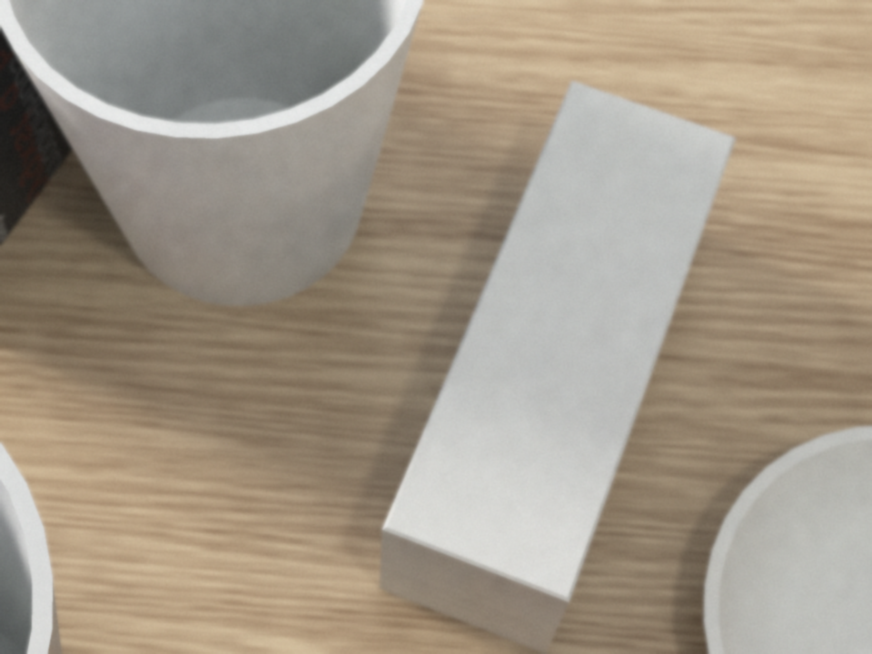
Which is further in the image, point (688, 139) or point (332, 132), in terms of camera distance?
point (688, 139)

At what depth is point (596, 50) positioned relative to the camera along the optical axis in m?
0.41

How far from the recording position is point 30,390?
1.192 ft

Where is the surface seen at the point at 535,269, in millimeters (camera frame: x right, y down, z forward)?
(21, -12, 334)

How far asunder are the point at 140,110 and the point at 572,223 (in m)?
0.11

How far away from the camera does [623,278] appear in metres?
0.33

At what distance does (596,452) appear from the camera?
317mm

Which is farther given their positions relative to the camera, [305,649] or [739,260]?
[739,260]

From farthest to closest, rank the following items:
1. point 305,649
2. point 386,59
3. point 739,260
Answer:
point 739,260 > point 305,649 > point 386,59

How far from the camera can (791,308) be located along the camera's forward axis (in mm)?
381

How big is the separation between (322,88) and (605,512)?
0.12 meters

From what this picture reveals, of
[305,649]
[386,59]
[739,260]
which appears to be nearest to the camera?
[386,59]

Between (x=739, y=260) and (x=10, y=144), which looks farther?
(x=739, y=260)

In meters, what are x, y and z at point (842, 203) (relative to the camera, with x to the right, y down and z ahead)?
(0.100, -0.031, 0.394)

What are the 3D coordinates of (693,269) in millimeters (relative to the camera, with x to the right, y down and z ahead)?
(62, -14, 384)

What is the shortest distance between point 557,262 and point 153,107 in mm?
111

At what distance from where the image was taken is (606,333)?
329mm

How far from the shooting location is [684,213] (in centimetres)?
34.1

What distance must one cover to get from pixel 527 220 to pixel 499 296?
19mm

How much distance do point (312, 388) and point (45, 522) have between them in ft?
0.22

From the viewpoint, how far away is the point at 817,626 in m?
0.34

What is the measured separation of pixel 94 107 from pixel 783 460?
16.1cm

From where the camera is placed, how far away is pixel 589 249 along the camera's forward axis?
337mm
